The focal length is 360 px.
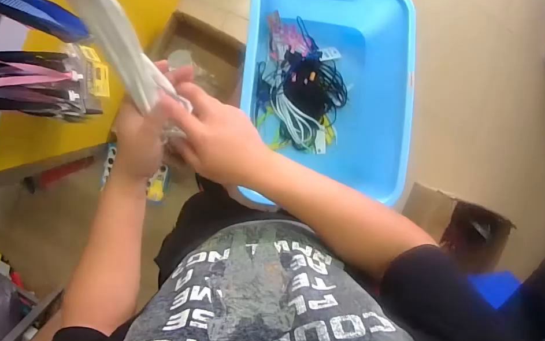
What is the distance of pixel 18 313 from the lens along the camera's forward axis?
1237 mm

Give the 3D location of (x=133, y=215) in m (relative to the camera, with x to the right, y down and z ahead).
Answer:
(-0.164, 0.056, 0.396)

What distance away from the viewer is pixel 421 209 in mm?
1286

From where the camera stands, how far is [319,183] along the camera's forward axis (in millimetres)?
406

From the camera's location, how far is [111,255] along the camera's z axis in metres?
0.385

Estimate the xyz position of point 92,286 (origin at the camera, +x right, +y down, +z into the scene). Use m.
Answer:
(-0.212, 0.144, 0.373)

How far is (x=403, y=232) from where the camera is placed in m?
0.382

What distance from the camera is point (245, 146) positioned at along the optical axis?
0.407 meters

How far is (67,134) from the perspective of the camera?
2.548ft

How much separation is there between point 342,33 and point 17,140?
866 mm

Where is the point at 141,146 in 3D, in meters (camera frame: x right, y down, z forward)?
(-0.140, -0.025, 0.363)

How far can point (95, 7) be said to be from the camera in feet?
0.827

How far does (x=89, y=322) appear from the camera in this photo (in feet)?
1.177
